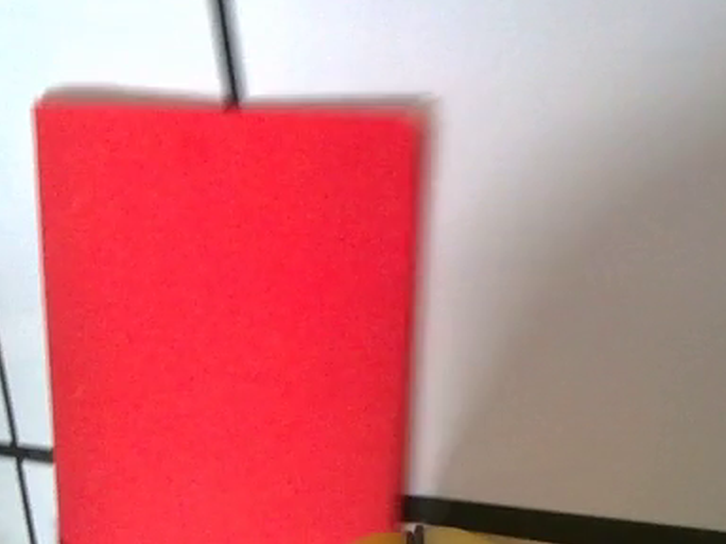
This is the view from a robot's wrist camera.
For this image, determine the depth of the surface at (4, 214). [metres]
About 0.168 m
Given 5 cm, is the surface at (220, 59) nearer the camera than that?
No
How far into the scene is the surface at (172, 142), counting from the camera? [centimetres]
About 12.1 cm
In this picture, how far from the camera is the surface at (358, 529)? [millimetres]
About 104 mm
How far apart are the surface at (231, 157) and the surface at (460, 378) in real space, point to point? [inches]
About 1.9 in
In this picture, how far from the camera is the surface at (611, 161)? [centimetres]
About 7.4 cm
